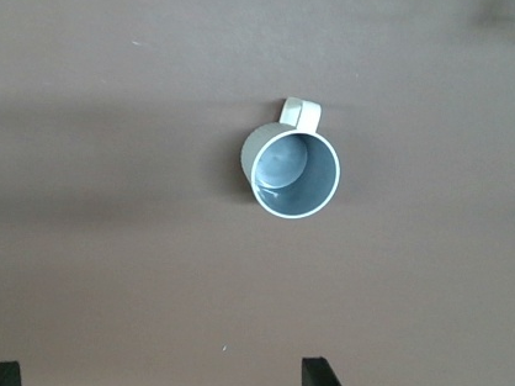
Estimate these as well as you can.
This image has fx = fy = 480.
Query: Distance between end-effector fingertips and the cup at (288, 163)? Use a full sentence.
Result: The straight-line distance between the gripper tips and the cup at (288, 163) is 38.6 centimeters.
